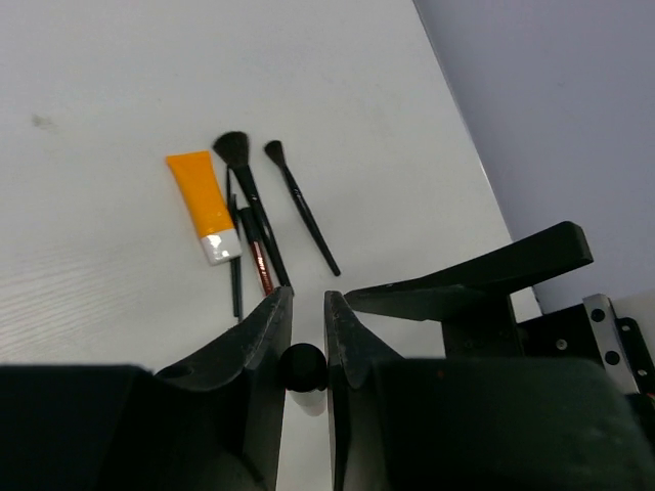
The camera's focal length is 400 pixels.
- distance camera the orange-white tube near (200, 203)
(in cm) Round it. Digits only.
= 39
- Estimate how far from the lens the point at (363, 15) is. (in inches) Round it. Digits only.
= 24
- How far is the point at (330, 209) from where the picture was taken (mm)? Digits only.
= 491
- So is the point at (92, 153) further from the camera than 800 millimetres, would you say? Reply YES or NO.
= NO
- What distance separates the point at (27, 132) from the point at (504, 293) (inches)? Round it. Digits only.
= 15
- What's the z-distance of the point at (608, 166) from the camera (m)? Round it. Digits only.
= 0.60
